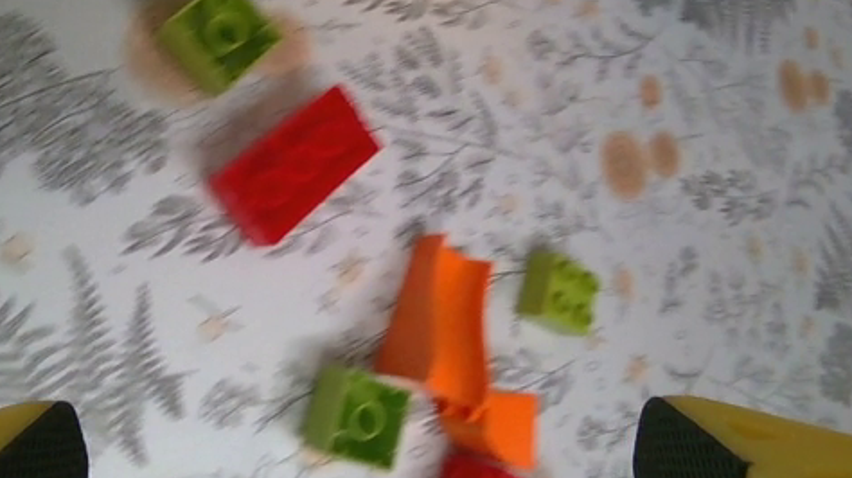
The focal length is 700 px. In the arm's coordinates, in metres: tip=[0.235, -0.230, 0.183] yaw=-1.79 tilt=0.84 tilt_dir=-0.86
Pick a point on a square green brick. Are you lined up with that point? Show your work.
Square green brick: pixel (358, 412)
Going straight down, the gripper lands at: (78, 359)
Offset right in the picture ~ 0.099 m
Offset up in the picture ~ -0.023 m
Picture right, in the arm's axes = (cos(yaw), sin(yaw)) = (cos(-1.79), sin(-1.79)) = (-0.217, -0.976)
Picture up, in the arm's axes = (-sin(yaw), cos(yaw)) = (0.976, -0.217)
Move = offset right * picture right + offset up * picture up = 0.099 * (-0.217, -0.976) + (-0.023) * (0.976, -0.217) = (-0.044, -0.092) m
Goal = tip + move = (0.235, -0.230) + (-0.044, -0.092) = (0.191, -0.322) m
Length of the move = sqrt((-0.044)**2 + (-0.092)**2) = 0.102 m
Lined up (within 0.02 m)? 0.102 >= 0.02, so no
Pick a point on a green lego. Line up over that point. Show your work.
Green lego: pixel (558, 295)
Going straight down, the gripper lands at: (78, 359)
Offset right in the picture ~ 0.208 m
Offset up in the picture ~ 0.021 m
Picture right, in the arm's axes = (cos(yaw), sin(yaw)) = (cos(-1.79), sin(-1.79)) = (-0.217, -0.976)
Picture up, in the arm's axes = (-sin(yaw), cos(yaw)) = (0.976, -0.217)
Move = offset right * picture right + offset up * picture up = 0.208 * (-0.217, -0.976) + 0.021 * (0.976, -0.217) = (-0.025, -0.208) m
Goal = tip + move = (0.235, -0.230) + (-0.025, -0.208) = (0.210, -0.438) m
Length of the move = sqrt((-0.025)**2 + (-0.208)**2) = 0.209 m
Lined up before the move (within 0.02 m)? 0.209 >= 0.02, so no
